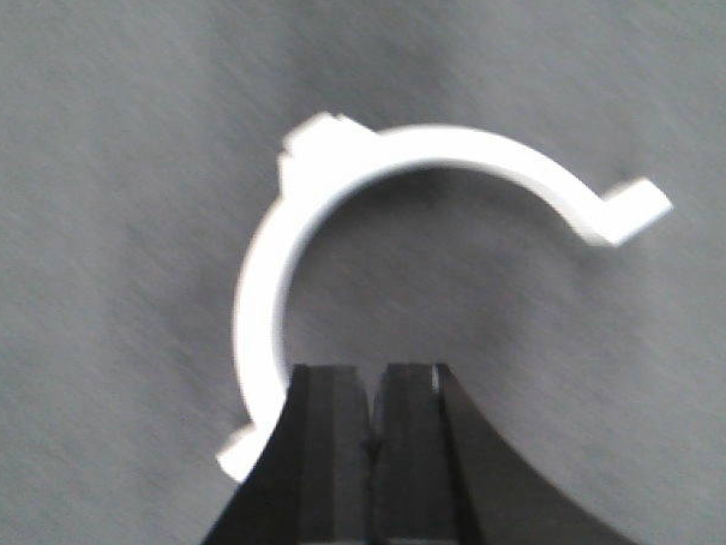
Query: Give the depth of the spot at pixel (217, 421) relative to the camera. Give it in cm.
Result: Close to 20.1 cm.
Query: What distance separates the spot at pixel (217, 421) from the spot at pixel (283, 119) (cm)?
Result: It comes to 10.3 cm.
Query: distance from camera to the spot at pixel (309, 279) (cm)?
Result: I'd say 19.6 cm.
Query: Work out how far the spot at pixel (283, 135) is from the spot at pixel (130, 237). Give it in cm.
Result: That's roughly 6.2 cm.
Query: What is the distance between the spot at pixel (550, 405) and the spot at pixel (31, 125), measured point to point (cm)?
Result: Estimated: 19.4 cm.
Query: What depth would a depth sensor at the camera report for the spot at pixel (130, 237) (cm)?
Result: 19.9 cm or so.
Query: Checking: how far is the spot at pixel (283, 135) from my camera right now (cm)?
Result: Estimated at 19.3 cm.
